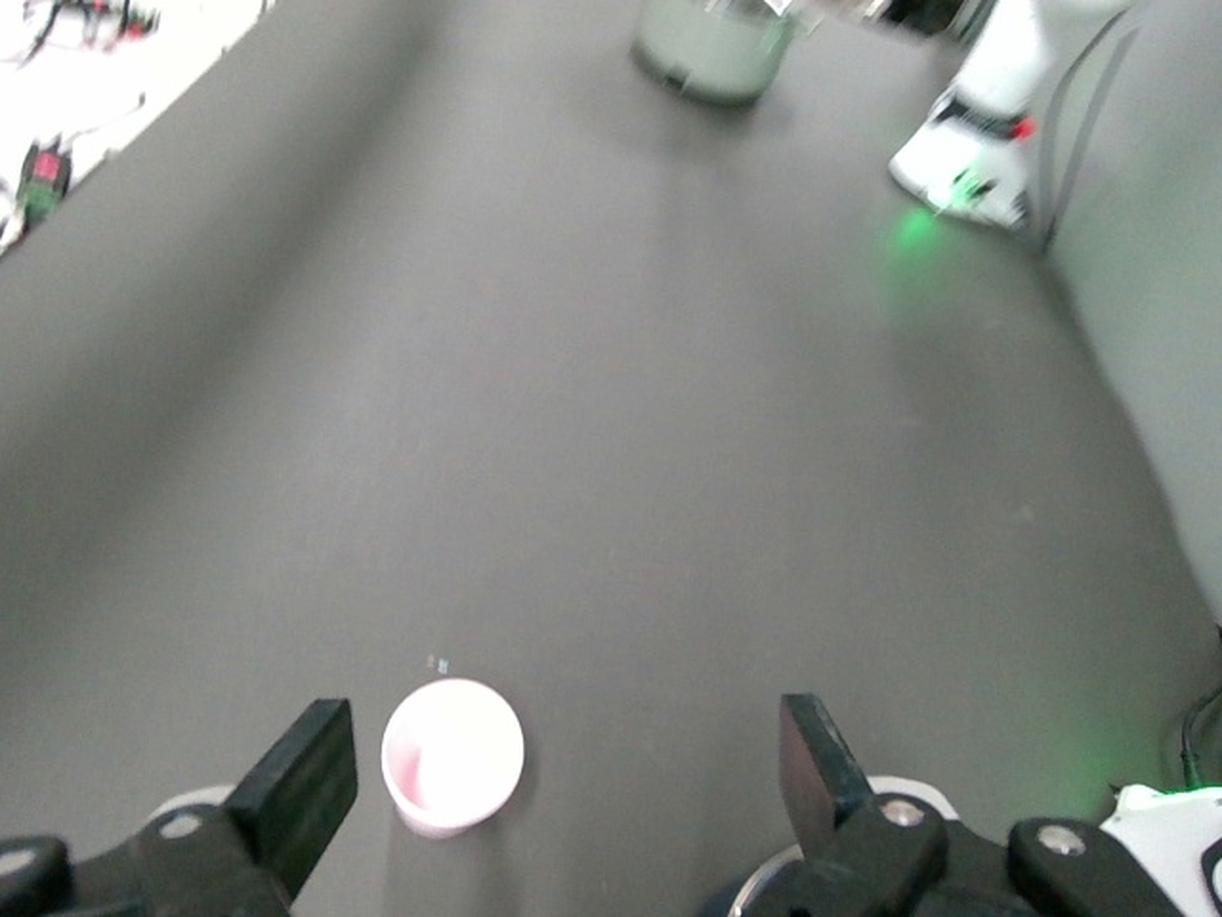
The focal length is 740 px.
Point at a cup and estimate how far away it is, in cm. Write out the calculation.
Location: (451, 744)
Opposite edges: (419, 688), (484, 818)
Span in the image = sqrt((484 - 419)^2 + (818 - 688)^2) = 145 px
Physical span: about 7.8 cm
Distance from the camera = focal length * physical span / span in the image = 740 * 7.8 / 145 = 39.8 cm
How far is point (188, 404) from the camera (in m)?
0.58
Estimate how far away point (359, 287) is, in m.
0.71
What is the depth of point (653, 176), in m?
0.98
